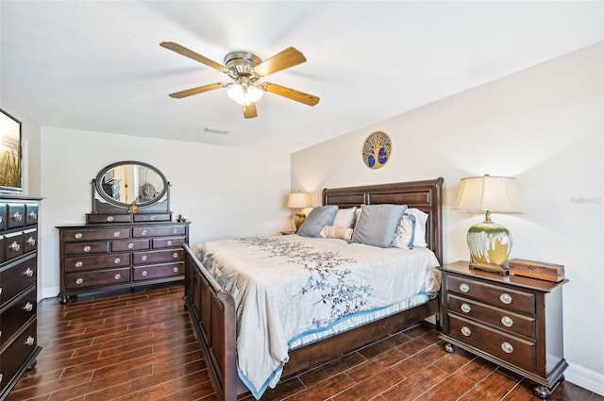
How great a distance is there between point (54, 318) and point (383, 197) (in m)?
4.03

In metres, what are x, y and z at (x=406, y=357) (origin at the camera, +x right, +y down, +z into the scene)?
(0.87, 1.30, 2.20)

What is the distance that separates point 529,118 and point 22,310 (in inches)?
162

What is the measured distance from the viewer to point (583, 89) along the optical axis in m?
1.91

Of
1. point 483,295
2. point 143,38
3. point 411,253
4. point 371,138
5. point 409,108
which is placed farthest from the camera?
point 371,138

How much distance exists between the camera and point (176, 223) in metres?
4.02

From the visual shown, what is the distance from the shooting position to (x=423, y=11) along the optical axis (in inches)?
59.2

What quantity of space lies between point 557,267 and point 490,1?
178 cm

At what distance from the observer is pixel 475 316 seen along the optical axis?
209 centimetres

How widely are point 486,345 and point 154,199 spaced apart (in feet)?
14.9

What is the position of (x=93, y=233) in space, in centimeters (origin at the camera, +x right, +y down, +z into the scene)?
(-279, 44, 354)

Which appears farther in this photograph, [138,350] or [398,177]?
[398,177]

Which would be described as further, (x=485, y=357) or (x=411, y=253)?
(x=411, y=253)

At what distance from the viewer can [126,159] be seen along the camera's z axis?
4121 millimetres

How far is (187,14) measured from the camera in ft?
4.93

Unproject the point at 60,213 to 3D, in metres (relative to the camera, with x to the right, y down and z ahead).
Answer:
(-3.41, 0.19, 3.74)

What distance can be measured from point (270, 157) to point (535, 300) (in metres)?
4.53

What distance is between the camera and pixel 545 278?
1871mm

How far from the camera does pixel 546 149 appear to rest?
208 centimetres

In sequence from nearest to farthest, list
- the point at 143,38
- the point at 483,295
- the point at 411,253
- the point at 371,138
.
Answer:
the point at 143,38 < the point at 483,295 < the point at 411,253 < the point at 371,138

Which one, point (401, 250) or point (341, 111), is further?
point (341, 111)

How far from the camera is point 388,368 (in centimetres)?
204

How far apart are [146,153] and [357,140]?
3.33 metres
